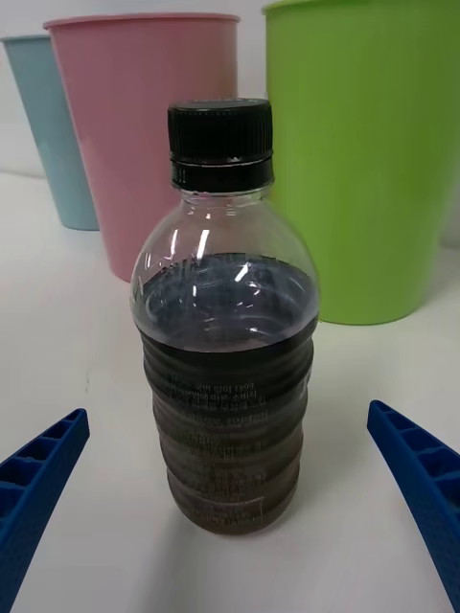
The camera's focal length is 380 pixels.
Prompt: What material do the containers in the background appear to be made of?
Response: Apparently plastic.

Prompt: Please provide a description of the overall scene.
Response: A clear bottle with a black cap, partly filled with dark liquid, stands on a white surface. Behind it are three tapered containers in blue, pink and green. Two blue gripper fingers are visible at the left and right edges of the view.

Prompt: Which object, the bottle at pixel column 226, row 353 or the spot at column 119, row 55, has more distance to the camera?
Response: spot at column 119, row 55

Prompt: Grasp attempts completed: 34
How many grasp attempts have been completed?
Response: A total of 34 grasp attempts have been completed.

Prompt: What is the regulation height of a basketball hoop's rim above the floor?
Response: The rim of a regulation basketball hoop is 10 feet, or about 3.05 metres, above the floor.

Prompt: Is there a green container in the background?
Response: Yes, there is.

